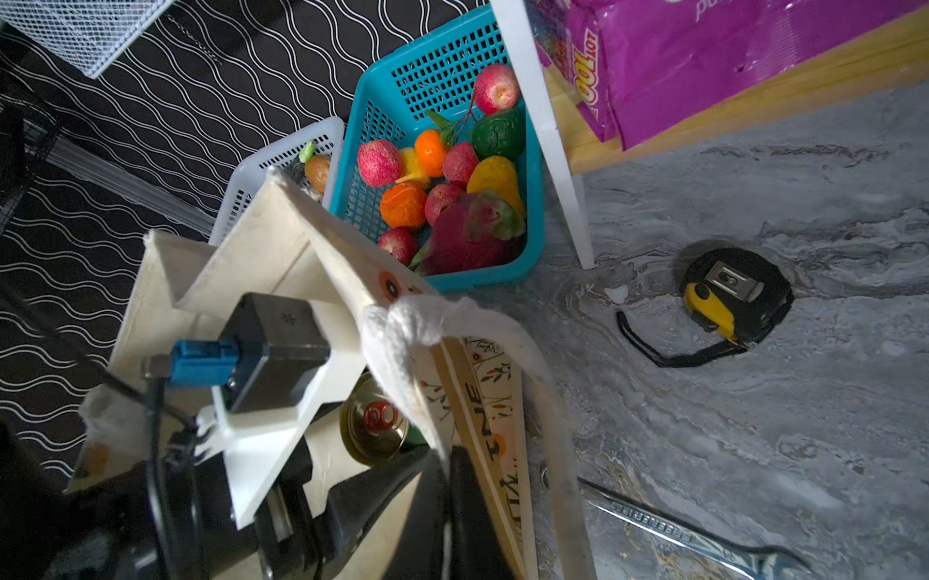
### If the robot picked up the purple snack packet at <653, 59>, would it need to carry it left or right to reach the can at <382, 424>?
left

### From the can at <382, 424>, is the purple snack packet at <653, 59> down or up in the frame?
up

